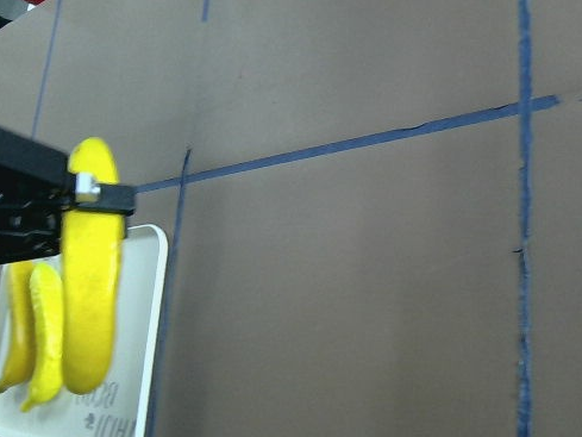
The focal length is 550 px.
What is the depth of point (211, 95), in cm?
64.4
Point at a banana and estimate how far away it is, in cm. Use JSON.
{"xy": [44, 386], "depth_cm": 66.9}
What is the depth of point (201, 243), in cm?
60.0
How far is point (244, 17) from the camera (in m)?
0.639
